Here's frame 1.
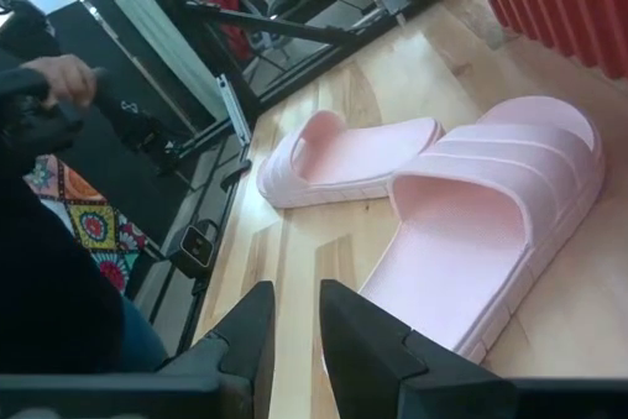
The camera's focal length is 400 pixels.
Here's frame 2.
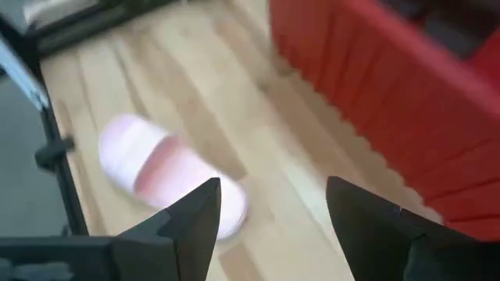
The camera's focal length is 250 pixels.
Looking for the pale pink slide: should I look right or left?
Left
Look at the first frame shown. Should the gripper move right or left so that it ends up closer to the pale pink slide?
Right
